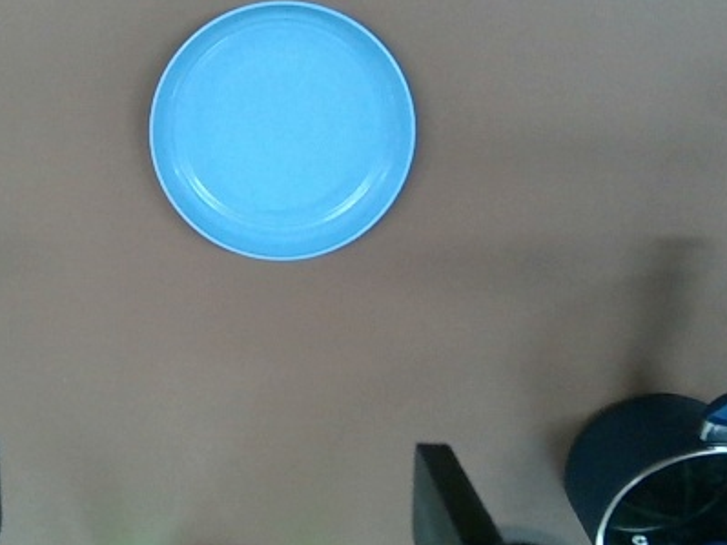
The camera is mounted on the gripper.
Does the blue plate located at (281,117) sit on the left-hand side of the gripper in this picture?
no
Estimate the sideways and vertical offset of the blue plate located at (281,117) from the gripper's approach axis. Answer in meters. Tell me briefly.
Move 0.031 meters right and 0.081 meters up.
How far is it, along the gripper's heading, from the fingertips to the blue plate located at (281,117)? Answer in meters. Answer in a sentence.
For the fingertips to be even with the blue plate located at (281,117), the arm must advance 0.389 meters.
